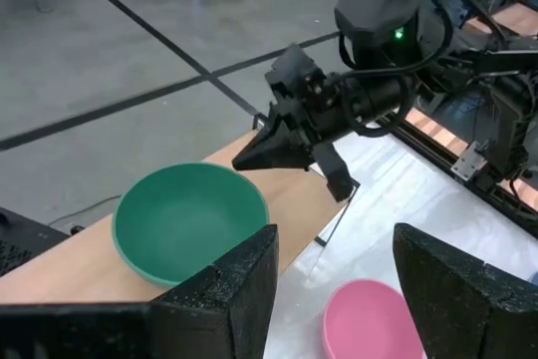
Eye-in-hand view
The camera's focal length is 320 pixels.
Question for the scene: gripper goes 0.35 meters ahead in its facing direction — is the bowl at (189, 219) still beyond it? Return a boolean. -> False
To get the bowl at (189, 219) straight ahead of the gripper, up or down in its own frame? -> Down.
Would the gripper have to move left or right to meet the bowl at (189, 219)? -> Left.
